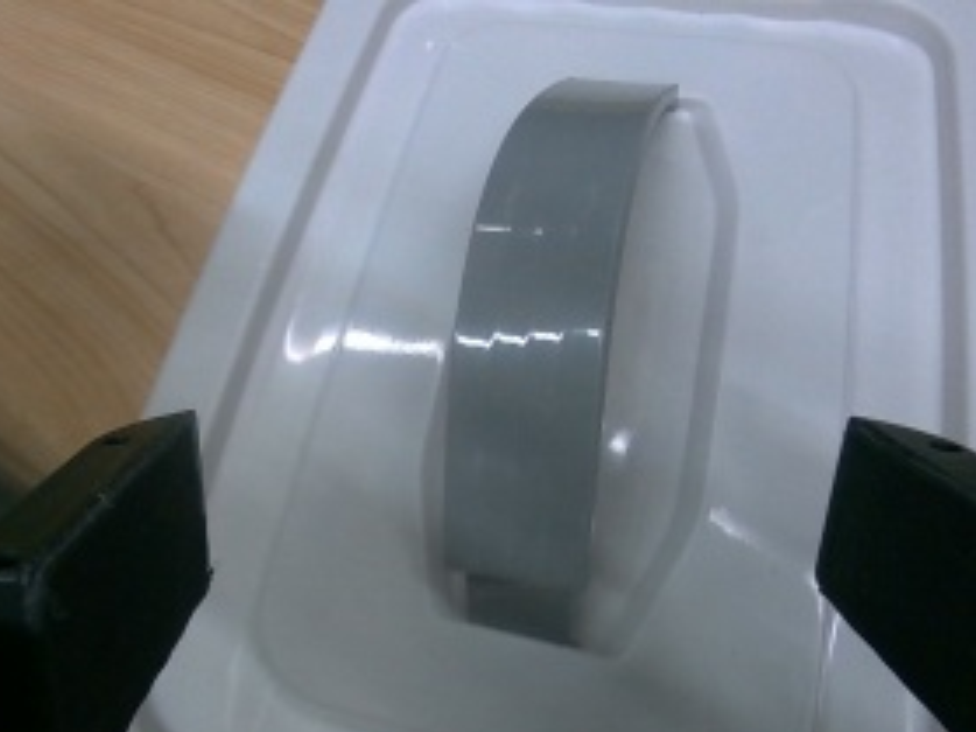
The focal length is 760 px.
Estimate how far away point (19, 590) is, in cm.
6.1
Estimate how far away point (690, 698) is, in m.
0.135
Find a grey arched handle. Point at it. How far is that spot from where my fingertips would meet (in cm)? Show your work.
Where the fingertips would meet: at (496, 463), depth ≈ 11.2 cm
Grey arched handle: at (533, 330), depth ≈ 11.5 cm
Ahead = object depth - fingertip depth = 11.5 - 11.2 = 0.3 cm
Right of the fingertips ≈ 0.6 cm
Down from the fingertips ≈ -2.0 cm
Distance = sqrt(ahead^2 + right^2 + down^2) = sqrt(0.3^2 + 0.6^2 + (-2.0)^2) = 2.1 cm
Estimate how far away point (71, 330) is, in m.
0.180
